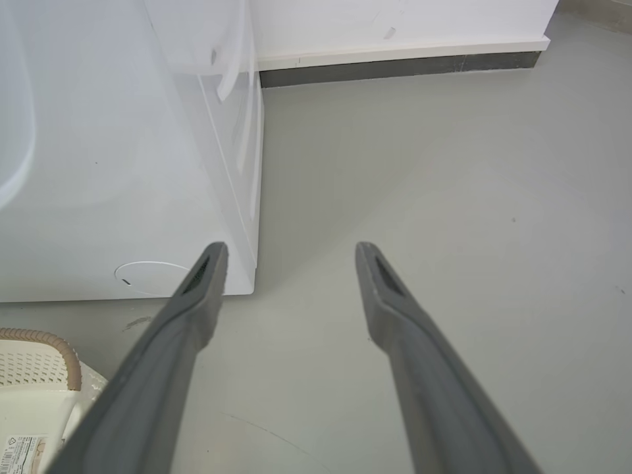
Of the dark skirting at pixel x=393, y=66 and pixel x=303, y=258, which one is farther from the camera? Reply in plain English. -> The dark skirting at pixel x=393, y=66 is deeper.
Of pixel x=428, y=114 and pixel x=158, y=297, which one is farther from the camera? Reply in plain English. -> Pixel x=428, y=114 is deeper.
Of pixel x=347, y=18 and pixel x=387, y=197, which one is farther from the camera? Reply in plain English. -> Pixel x=347, y=18 is deeper.
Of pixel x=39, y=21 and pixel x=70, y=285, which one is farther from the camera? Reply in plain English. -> Pixel x=70, y=285 is deeper.
